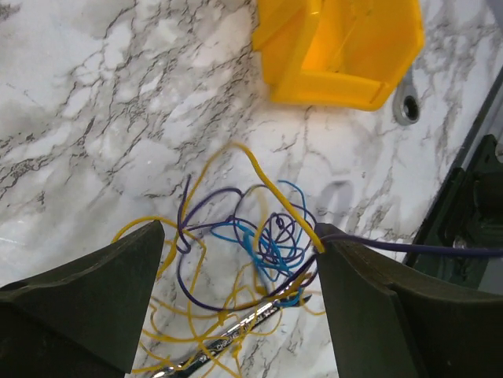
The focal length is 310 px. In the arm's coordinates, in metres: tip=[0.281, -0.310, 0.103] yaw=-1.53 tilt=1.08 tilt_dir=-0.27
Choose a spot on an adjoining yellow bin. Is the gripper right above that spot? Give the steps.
Adjoining yellow bin: at (343, 53)
Spot straight below the gripper: (187, 231)
Gap right in the picture: about 0.149 m
Gap up in the picture: about 0.174 m
Picture right, in the arm's axes = (cos(yaw), sin(yaw)) = (cos(-1.53), sin(-1.53)) = (0.041, -0.999)
Picture up, in the arm's axes = (-sin(yaw), cos(yaw)) = (0.999, 0.041)
Move = gap right * picture right + gap up * picture up = 0.149 * (0.041, -0.999) + 0.174 * (0.999, 0.041) = (0.180, -0.142) m
New position = tip + move = (0.281, -0.310) + (0.180, -0.142) = (0.461, -0.452) m
Distance to move = sqrt(0.180^2 + (-0.142)^2) = 0.229 m
Lined up (within 0.02 m)? 0.229 >= 0.02, so no
